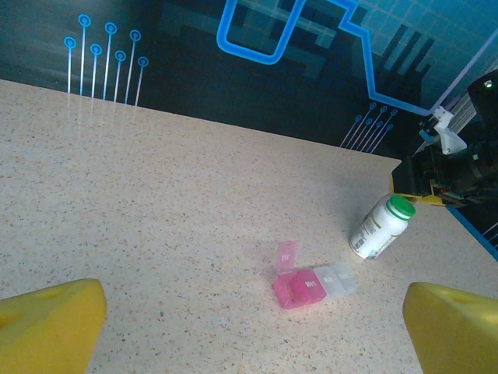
On which side of the gripper's jaws does the bottle appear in the photo, left or right? -> right
Answer left or right: which side of the pill box near x=311, y=284 is the hand on in the photo? -> left
Is 30 centimetres forward too far, in the sense that the gripper's fingertips would go past the pill box near x=311, y=284? Answer yes or no. -> yes
